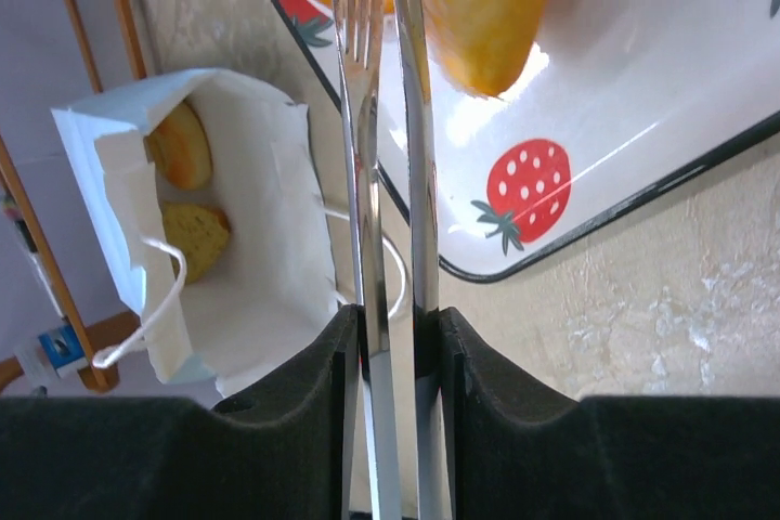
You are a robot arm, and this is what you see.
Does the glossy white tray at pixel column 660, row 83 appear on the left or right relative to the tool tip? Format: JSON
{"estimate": "right"}
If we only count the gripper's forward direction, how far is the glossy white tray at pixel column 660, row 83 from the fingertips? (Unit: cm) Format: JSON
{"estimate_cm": 8}
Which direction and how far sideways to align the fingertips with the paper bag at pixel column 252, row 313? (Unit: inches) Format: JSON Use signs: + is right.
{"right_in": -6}
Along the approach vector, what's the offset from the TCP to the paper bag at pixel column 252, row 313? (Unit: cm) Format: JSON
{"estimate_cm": 18}
